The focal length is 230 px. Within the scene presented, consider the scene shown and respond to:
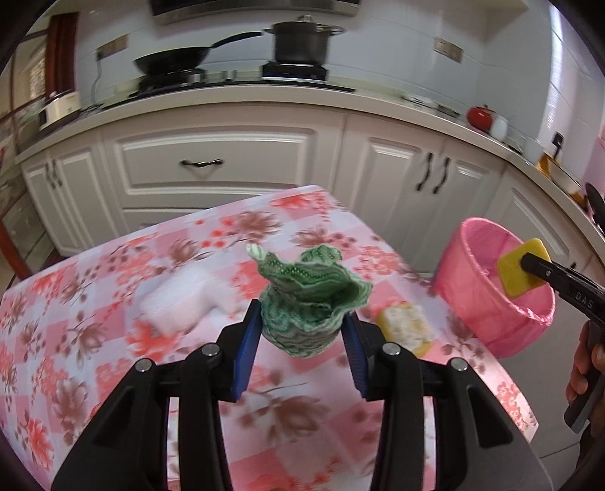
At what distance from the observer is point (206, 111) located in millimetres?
466

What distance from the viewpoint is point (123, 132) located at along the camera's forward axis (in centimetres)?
46.8

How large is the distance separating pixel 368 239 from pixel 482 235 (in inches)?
9.82

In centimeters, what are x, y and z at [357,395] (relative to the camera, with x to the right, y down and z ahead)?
(5.6, 14.6, 19.3)

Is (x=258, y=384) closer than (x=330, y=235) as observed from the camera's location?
Yes

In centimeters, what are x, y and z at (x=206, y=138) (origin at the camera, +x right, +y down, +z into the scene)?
(-24.6, -28.8, 52.4)

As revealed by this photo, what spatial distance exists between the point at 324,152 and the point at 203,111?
32.8 cm

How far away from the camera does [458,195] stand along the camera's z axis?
633 millimetres

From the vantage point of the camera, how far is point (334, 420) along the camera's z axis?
0.173 metres

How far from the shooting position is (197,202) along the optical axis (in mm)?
658

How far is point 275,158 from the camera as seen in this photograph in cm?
57.3

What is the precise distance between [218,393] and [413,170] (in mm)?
687

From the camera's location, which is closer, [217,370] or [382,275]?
[217,370]

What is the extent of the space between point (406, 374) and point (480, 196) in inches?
33.60

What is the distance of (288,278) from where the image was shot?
83mm

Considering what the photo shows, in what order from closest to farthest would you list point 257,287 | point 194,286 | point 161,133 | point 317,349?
point 317,349
point 194,286
point 257,287
point 161,133

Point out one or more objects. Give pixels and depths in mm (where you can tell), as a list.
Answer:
- yellow-white sponge (406,325): 225 mm
- crumpled green-and-white cloth (310,294): 87 mm
- floral table (94,302)
- white crumpled tissue (178,302): 200 mm
- bin (487,298): 224 mm

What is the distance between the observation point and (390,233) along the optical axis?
756 mm
